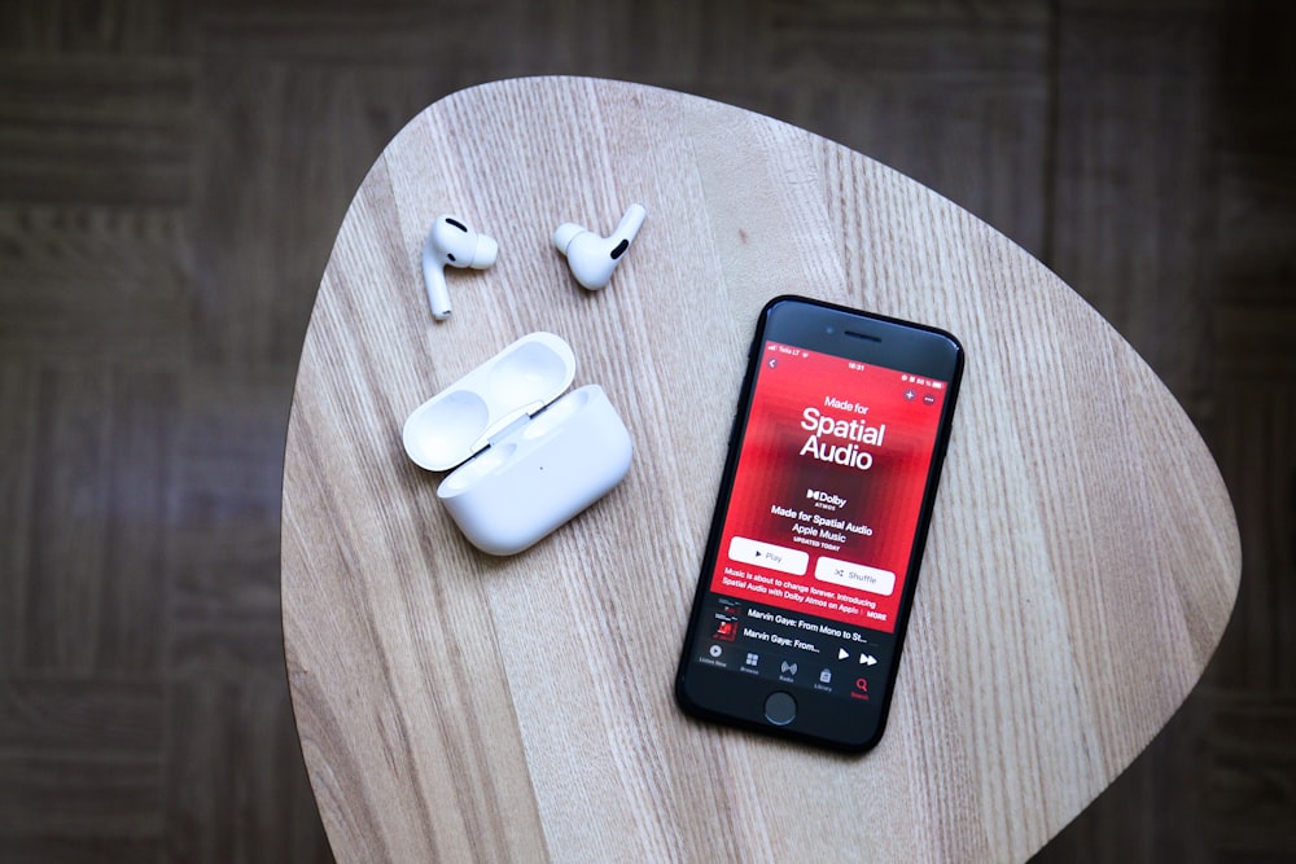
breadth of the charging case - 2.4 inches
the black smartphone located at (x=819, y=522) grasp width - 2.6 inches
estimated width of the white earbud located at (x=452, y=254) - 0.8 inches
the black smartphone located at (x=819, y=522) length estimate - 5.3 inches
